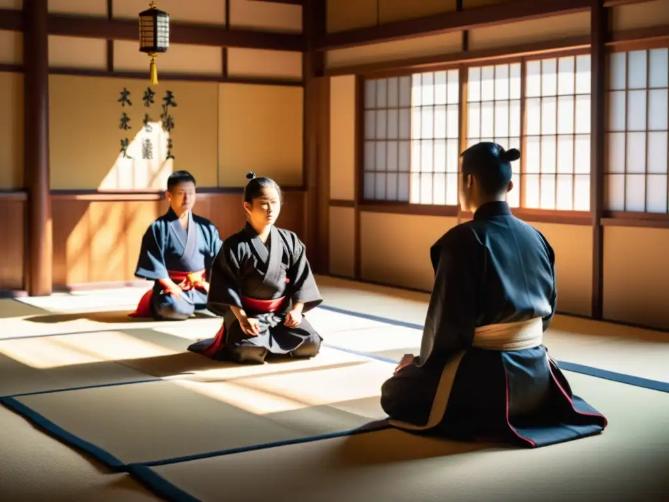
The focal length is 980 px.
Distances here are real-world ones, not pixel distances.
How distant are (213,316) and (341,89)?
121 inches

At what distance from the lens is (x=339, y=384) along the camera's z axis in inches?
175

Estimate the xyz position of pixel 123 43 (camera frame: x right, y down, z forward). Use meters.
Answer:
(-1.72, -1.69, 7.99)

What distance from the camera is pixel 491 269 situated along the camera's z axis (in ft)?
11.5

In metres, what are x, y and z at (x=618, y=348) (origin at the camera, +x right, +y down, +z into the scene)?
(1.55, 0.53, 5.37)

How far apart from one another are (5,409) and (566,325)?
11.7 ft

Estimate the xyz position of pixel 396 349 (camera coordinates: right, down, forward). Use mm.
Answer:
(341, 537, 5367)

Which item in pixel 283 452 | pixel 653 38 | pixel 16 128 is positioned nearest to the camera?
pixel 283 452

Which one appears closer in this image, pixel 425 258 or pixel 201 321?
pixel 201 321

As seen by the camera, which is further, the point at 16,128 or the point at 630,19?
the point at 16,128

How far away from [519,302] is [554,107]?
3.68 metres

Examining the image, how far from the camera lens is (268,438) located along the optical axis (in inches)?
139

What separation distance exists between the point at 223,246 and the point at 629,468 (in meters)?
2.37

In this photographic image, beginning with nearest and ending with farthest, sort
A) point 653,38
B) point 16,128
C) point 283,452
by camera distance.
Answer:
point 283,452 → point 653,38 → point 16,128

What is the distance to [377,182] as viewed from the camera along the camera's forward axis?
857cm

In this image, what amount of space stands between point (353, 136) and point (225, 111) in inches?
45.0

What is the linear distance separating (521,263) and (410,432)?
74 cm

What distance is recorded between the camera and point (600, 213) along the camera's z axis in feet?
21.1

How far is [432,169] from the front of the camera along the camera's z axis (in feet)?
26.3

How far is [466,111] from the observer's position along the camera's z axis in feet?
25.0

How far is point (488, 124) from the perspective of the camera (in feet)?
24.4

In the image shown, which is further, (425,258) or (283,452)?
(425,258)

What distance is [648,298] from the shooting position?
20.3ft
